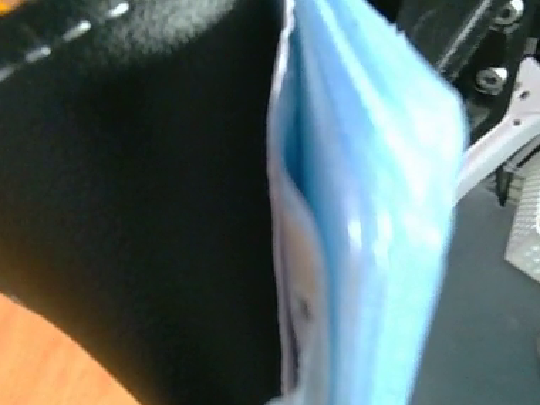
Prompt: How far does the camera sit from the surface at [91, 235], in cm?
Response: 5.1

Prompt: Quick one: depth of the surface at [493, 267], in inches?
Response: 30.9

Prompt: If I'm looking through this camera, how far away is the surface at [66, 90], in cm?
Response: 4.6

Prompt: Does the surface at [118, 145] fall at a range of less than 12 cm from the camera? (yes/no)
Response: yes

